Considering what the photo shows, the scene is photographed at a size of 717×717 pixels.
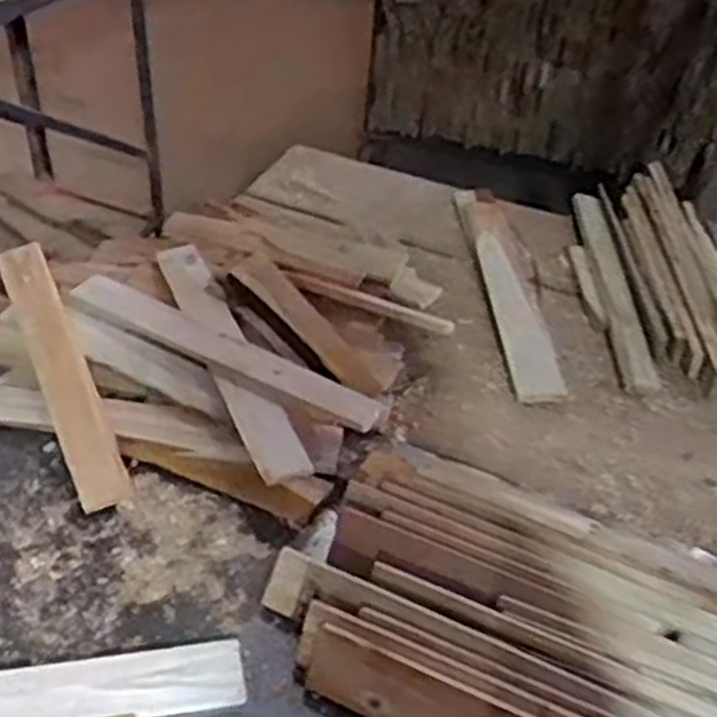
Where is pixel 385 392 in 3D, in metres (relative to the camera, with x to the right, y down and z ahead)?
(0.036, 0.046, 1.219)

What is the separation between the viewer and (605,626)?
924 mm

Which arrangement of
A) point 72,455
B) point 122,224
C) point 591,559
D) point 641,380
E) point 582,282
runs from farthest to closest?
1. point 122,224
2. point 582,282
3. point 641,380
4. point 72,455
5. point 591,559

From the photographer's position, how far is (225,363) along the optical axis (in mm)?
1193

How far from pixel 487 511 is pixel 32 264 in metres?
0.745

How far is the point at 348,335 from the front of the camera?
1274mm

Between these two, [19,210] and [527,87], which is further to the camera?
[527,87]

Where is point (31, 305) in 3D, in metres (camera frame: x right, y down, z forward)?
(-0.469, -0.076, 1.268)

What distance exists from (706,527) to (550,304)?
17.42 inches

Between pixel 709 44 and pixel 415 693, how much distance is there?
2.170m

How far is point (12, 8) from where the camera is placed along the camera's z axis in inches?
70.11

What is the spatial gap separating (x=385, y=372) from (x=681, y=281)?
469 mm

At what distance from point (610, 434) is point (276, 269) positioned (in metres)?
0.506

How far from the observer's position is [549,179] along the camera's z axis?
112.07 inches

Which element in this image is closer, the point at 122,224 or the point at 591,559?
the point at 591,559

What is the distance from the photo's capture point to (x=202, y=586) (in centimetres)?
100.8

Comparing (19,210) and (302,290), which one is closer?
(302,290)

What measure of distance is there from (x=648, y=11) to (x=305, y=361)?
181.0 centimetres

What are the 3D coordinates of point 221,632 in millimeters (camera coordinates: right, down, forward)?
(-146, 292, 954)

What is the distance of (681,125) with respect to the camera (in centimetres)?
241.1

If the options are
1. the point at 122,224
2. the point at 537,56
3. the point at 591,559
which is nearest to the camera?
the point at 591,559

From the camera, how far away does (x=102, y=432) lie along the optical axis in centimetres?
115.1

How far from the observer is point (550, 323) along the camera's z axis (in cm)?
137.9
